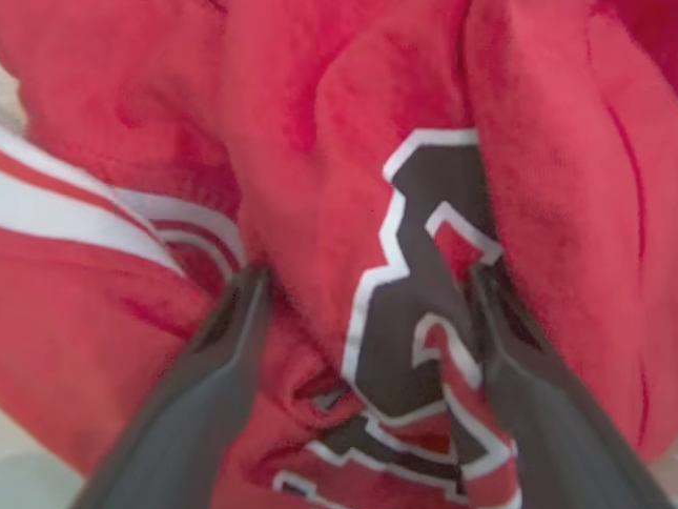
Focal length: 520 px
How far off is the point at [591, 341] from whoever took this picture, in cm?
8.6 cm
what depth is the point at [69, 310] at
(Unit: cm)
9.9 cm
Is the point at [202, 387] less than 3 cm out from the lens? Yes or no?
no
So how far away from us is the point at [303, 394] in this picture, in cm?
10.3 cm
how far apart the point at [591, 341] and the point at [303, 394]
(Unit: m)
0.055 m
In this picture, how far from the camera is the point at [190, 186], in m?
0.121 m
